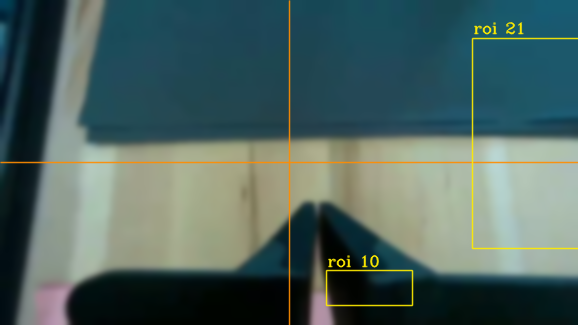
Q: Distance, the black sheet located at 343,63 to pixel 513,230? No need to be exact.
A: approximately 0.11 m
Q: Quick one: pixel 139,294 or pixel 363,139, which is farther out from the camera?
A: pixel 363,139
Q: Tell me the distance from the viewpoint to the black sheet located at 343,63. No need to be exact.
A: approximately 0.16 m
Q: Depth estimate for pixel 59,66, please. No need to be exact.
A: approximately 0.19 m
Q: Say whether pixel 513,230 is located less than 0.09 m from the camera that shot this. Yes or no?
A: no
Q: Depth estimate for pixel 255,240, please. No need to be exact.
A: approximately 0.15 m
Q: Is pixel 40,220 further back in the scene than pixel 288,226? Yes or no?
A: yes
